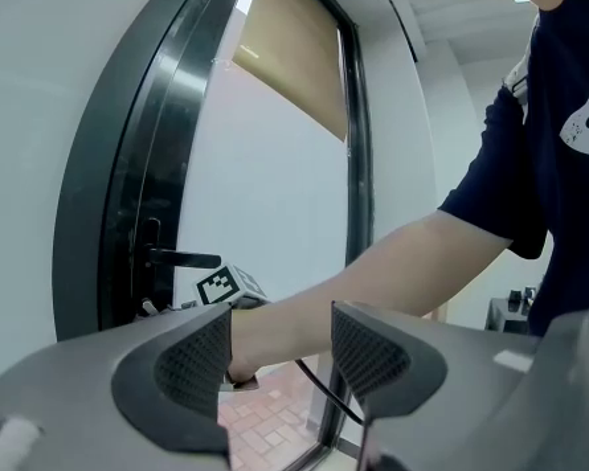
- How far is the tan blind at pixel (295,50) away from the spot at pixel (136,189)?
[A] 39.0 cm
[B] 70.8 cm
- B
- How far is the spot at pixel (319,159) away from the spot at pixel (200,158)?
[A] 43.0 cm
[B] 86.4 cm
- A
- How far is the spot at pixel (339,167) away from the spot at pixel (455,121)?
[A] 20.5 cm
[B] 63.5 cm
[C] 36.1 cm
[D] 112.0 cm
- D
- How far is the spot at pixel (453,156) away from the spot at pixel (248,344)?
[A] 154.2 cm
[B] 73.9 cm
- A
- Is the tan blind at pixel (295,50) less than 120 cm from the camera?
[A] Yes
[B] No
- A
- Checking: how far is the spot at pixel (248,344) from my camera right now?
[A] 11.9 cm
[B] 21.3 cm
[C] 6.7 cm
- B
